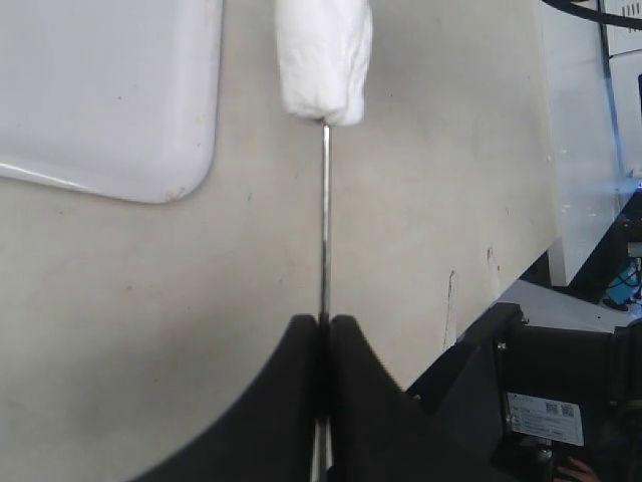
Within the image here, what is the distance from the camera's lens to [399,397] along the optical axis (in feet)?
0.268

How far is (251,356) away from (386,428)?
183 mm

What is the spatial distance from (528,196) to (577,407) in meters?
0.319

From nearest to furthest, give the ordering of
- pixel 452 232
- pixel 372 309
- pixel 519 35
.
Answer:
pixel 372 309 < pixel 452 232 < pixel 519 35

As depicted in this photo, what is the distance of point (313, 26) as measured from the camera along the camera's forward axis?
0.100 m

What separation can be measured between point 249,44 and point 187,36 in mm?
43

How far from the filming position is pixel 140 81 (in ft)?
0.680

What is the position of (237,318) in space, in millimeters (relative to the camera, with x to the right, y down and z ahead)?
(-40, 49, 239)

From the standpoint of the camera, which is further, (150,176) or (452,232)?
(452,232)

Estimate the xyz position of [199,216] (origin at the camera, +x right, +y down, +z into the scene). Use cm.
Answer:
(-5.5, -0.1, 22.6)

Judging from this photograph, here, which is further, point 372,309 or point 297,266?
point 372,309

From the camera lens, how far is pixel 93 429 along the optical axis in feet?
0.595

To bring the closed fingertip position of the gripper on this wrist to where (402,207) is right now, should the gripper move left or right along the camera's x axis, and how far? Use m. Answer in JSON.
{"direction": "right", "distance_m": 0.064}

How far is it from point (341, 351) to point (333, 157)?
229 millimetres

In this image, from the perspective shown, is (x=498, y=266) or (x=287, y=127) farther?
(x=498, y=266)

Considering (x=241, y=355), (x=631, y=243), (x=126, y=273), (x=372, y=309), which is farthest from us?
(x=631, y=243)

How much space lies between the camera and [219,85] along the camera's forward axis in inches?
9.55

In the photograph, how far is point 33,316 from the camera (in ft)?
0.551

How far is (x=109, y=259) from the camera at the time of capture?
191 millimetres

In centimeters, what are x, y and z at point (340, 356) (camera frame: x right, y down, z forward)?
(0.4, 2.6, 9.4)

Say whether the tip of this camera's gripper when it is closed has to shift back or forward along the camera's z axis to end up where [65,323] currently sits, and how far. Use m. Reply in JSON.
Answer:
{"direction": "forward", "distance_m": 0.057}

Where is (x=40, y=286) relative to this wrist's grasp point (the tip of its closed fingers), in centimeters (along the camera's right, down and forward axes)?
(-9.7, -0.9, 5.1)

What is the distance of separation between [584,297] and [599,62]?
680mm

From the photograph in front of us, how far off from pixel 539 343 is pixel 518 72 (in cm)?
39.1

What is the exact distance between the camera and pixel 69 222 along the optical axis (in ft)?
0.590

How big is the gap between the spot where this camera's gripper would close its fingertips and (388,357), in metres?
0.245

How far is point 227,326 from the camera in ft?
0.769
